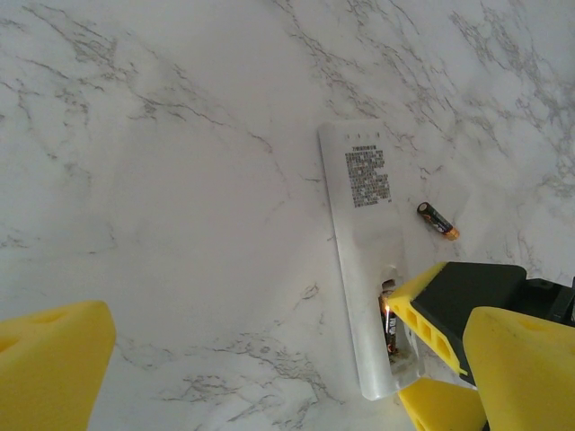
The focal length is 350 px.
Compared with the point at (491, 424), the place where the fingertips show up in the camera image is higher.
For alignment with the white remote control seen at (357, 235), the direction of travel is right.
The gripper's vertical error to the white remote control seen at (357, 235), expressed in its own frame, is 46 mm down.
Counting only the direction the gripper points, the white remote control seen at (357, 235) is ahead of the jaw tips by 115 mm.
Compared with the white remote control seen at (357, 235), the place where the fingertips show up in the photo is lower.
